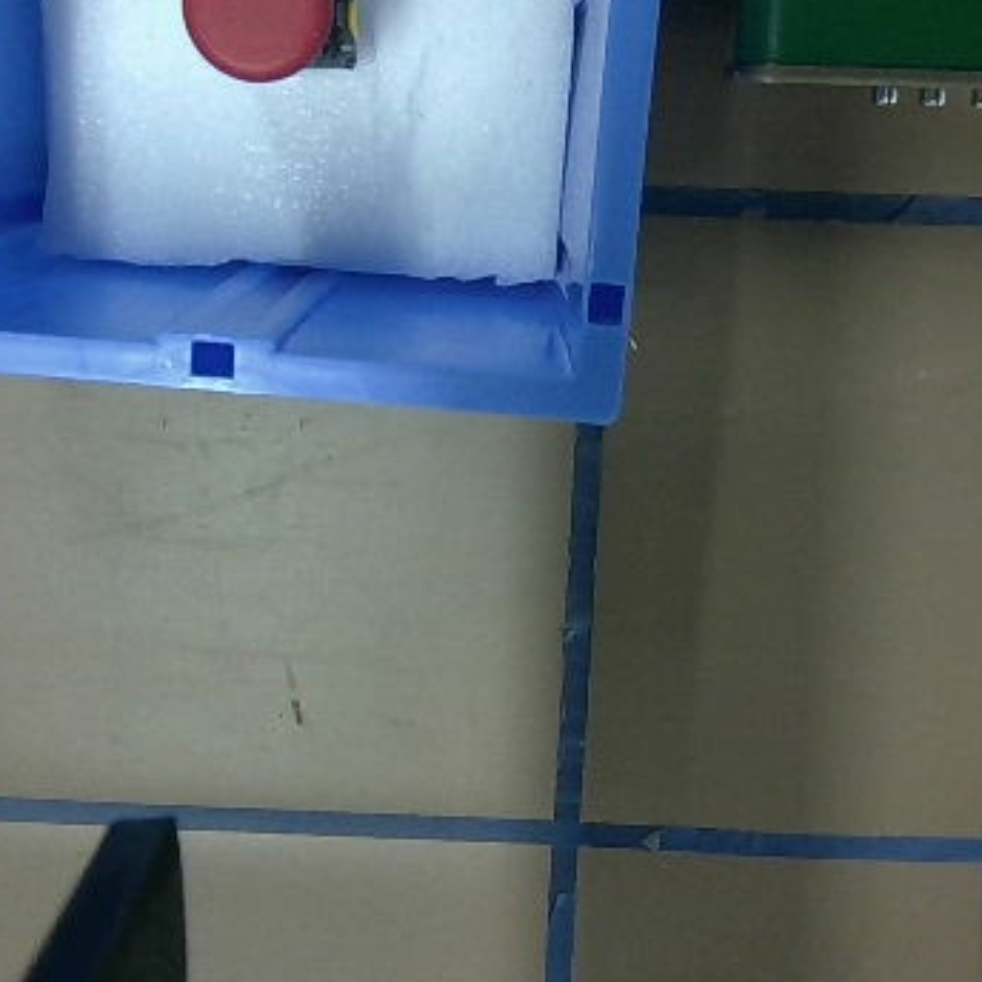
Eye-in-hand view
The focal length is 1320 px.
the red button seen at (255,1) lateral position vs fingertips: Left 6.9 centimetres
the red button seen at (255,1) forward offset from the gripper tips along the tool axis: 18.9 centimetres
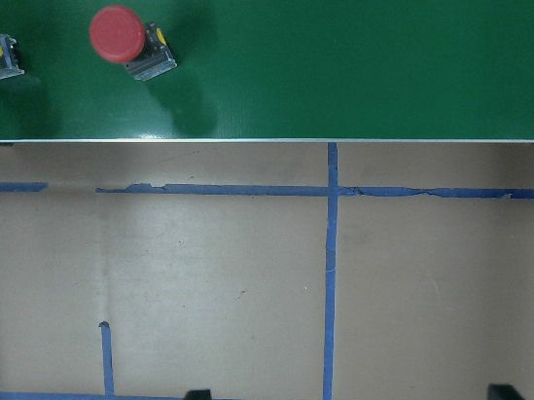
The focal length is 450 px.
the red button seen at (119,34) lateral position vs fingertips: Left 15.4 centimetres
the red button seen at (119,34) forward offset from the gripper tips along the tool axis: 18.9 centimetres
